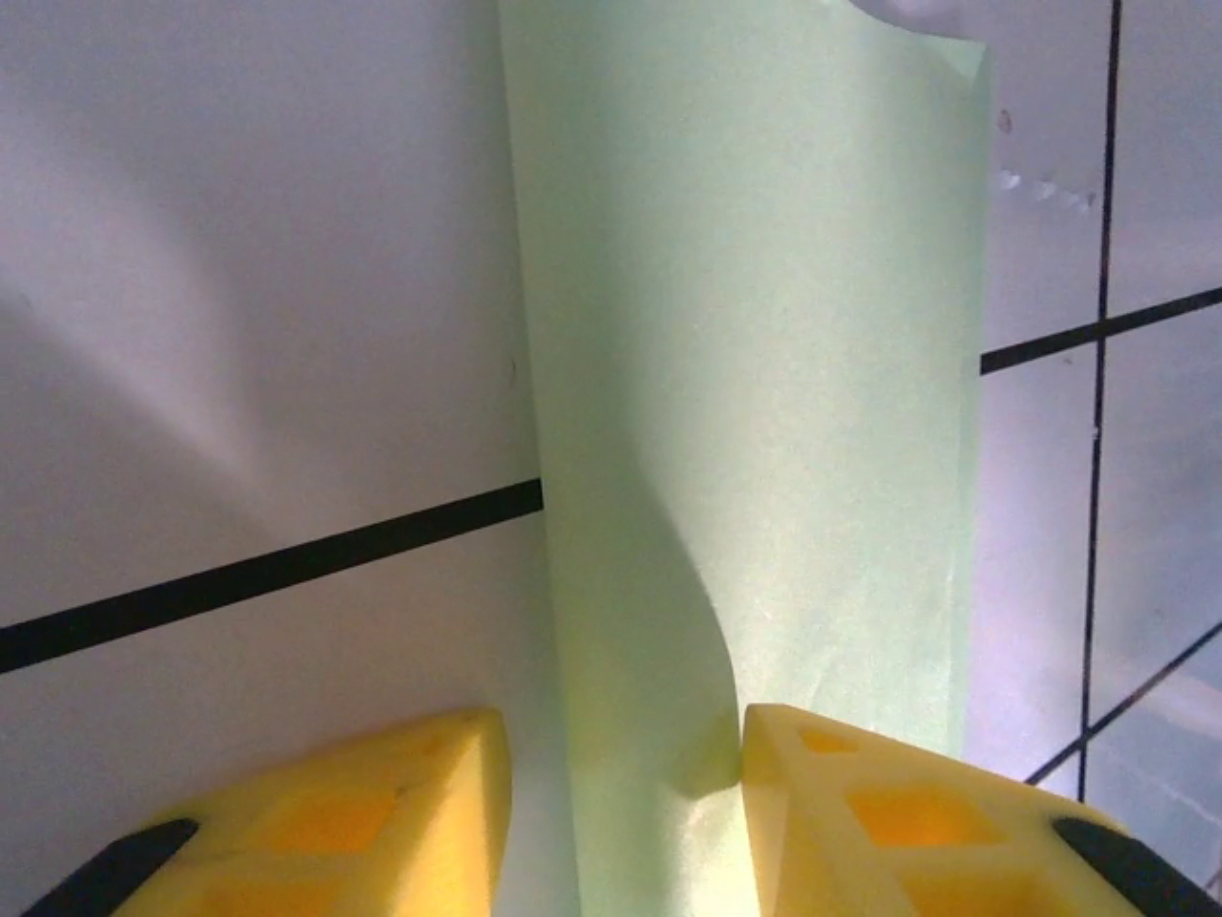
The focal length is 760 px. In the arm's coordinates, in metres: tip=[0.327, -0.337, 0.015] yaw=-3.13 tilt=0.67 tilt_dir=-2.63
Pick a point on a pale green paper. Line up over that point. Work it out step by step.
Pale green paper: pixel (749, 176)
Where the gripper would land: (591, 717)
Error right in the picture ≈ 0.024 m
Error up in the picture ≈ 0.071 m
Picture right, in the arm's axes = (cos(yaw), sin(yaw)) = (cos(-3.13), sin(-3.13)) = (-1.000, -0.012)
Picture up, in the arm's axes = (-sin(yaw), cos(yaw)) = (0.012, -1.000)
Move = error right × picture right + error up × picture up = 0.024 × (-1.000, -0.012) + 0.071 × (0.012, -1.000) = (-0.023, -0.071) m
New position = tip + move = (0.327, -0.337) + (-0.023, -0.071) = (0.304, -0.408) m
Length of the move = √((-0.023)² + (-0.071)²) = 0.075 m
Already lined up (within 0.02 m)? 0.075 ≥ 0.02, so no
